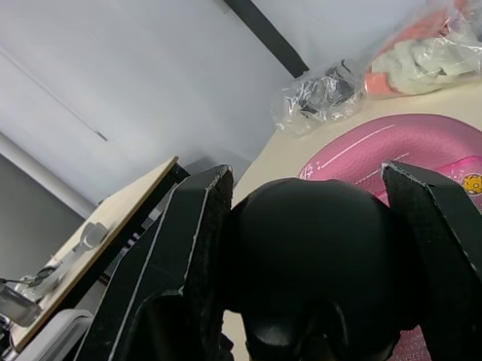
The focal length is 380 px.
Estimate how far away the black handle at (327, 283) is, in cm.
7.2
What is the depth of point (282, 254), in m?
0.070
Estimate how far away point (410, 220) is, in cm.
7.9
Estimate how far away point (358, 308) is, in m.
0.063
